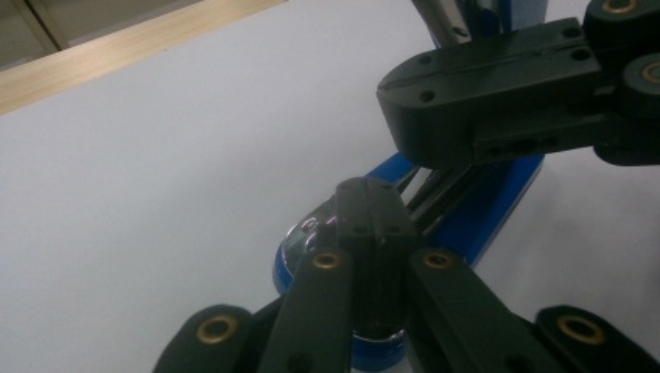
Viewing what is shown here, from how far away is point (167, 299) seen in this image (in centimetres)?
12.4

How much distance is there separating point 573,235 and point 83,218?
210mm

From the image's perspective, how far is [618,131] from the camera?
60 millimetres

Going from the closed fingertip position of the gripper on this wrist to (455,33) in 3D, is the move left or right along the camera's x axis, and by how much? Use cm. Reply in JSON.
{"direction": "right", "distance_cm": 2.1}

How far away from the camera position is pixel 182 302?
0.403ft

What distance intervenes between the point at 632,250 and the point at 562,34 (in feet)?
0.398

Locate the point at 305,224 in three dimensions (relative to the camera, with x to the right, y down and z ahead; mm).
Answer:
(-8, 13, 114)

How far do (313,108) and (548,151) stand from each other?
14.3 centimetres

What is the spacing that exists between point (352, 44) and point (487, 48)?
0.186 metres

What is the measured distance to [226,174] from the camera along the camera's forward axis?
16.2 cm

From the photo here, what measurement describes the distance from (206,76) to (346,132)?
102 millimetres

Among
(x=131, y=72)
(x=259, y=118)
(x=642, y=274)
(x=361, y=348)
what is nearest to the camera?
(x=361, y=348)

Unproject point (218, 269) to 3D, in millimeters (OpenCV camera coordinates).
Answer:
(-43, 32, 131)

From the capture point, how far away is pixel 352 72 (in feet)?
0.713

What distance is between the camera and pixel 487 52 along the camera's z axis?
0.222 ft

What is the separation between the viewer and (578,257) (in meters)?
0.135

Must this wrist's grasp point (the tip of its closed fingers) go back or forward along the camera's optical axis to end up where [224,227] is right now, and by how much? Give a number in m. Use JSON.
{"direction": "forward", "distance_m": 0.030}

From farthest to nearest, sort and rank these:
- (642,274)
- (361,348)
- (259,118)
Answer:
(259,118) > (642,274) > (361,348)

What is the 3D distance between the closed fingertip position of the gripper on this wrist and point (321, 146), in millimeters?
68

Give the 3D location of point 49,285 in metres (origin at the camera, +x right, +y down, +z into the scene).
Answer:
(-0.107, 0.037, 0.127)

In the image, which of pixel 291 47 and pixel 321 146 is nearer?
pixel 321 146

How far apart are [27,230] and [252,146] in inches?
4.02

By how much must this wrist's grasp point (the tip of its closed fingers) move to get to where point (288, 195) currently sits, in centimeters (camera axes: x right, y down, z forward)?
(-2.9, -0.4, 4.1)

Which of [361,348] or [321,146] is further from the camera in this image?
[321,146]

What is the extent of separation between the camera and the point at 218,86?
0.680 ft

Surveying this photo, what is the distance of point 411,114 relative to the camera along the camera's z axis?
2.72 inches

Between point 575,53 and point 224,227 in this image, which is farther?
point 224,227
